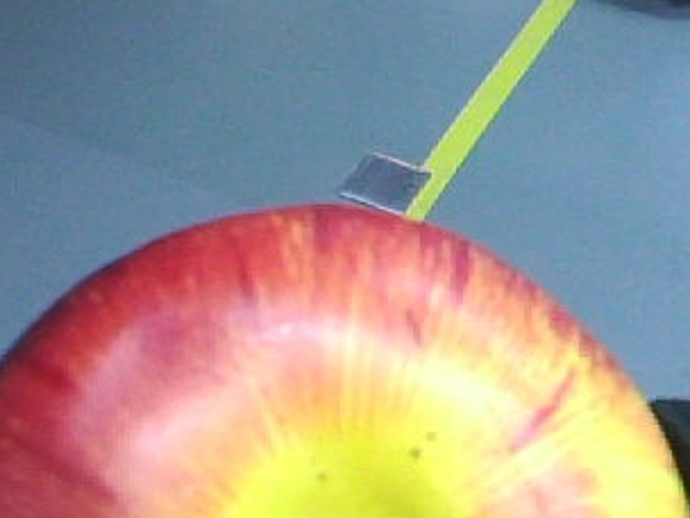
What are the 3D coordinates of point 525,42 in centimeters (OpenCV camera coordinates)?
(32.8, -39.5, 203.4)

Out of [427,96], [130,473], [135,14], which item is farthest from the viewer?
[135,14]

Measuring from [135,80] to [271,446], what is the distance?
6.431 ft

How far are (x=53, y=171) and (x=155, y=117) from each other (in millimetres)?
205

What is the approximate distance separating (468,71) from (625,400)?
1917 millimetres

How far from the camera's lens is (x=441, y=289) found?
10.5 centimetres

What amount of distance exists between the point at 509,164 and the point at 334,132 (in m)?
0.297

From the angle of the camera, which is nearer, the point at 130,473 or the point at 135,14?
the point at 130,473

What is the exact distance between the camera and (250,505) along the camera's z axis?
0.095m

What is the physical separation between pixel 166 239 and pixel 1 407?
2.4 centimetres

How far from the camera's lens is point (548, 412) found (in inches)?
4.00

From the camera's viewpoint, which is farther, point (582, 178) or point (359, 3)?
point (359, 3)

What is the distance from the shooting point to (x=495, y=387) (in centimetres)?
10.1

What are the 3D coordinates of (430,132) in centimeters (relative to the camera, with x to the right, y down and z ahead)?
(14.2, -21.1, 187.3)

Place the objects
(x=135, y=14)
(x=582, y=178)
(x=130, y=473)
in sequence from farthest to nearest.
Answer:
(x=135, y=14), (x=582, y=178), (x=130, y=473)

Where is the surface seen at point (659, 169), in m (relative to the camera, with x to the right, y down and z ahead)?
(0.499, -0.143, 1.797)

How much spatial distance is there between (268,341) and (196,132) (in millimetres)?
1822

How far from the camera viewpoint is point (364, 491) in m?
0.097

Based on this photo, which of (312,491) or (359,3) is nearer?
(312,491)

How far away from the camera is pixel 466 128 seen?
187.3cm

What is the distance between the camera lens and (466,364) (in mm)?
101

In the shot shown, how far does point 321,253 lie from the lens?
4.13 inches

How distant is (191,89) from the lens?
196.7 centimetres
